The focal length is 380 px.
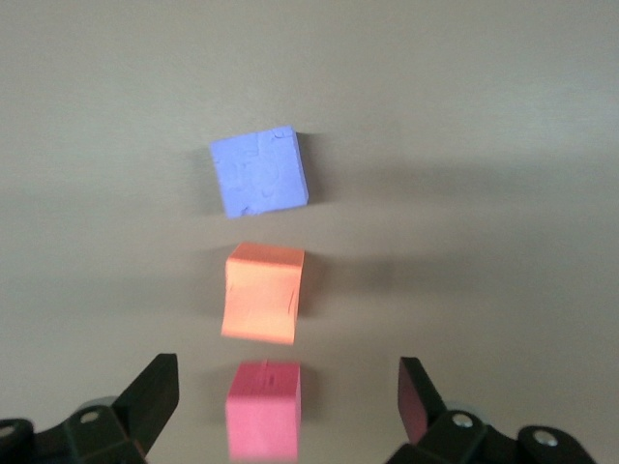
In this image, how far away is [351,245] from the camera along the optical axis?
1.123ft

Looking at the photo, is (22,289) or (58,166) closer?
(58,166)

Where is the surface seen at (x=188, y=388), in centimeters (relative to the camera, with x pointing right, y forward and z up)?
(-12.5, 37.5, -15.3)

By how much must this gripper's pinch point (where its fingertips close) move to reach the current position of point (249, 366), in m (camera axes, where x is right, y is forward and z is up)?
(-0.051, 0.199, -0.065)

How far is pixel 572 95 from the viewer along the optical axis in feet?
1.023

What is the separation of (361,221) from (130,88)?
230mm

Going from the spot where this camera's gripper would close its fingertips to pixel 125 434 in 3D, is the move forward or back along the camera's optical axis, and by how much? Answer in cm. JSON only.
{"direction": "back", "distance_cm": 7.0}

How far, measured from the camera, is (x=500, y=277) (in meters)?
0.346

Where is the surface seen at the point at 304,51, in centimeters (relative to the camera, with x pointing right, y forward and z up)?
(-0.7, 30.8, 15.3)

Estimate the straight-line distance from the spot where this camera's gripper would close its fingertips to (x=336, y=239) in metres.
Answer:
0.190

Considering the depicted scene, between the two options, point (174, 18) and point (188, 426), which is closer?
point (174, 18)

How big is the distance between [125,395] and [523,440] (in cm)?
11.5

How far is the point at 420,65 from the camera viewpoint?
30.9cm

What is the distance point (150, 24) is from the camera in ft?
1.001

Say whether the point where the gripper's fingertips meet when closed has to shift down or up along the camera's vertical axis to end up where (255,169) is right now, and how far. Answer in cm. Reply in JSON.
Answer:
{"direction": "up", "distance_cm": 11.1}

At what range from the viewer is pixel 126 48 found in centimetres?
30.9

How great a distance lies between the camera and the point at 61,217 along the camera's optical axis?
0.340 m

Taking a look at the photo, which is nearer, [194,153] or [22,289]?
[194,153]

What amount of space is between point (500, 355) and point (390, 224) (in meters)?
0.171

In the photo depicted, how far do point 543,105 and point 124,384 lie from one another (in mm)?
468

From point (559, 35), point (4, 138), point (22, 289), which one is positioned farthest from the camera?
point (22, 289)

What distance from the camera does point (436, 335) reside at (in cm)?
35.9

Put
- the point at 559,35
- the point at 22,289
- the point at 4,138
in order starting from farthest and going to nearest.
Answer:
the point at 22,289 → the point at 4,138 → the point at 559,35

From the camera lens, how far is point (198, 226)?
341mm

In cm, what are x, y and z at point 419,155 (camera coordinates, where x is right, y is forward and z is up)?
(9.2, 32.4, 7.0)

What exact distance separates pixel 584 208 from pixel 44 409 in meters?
0.559

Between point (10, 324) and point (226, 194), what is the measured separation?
0.897 ft
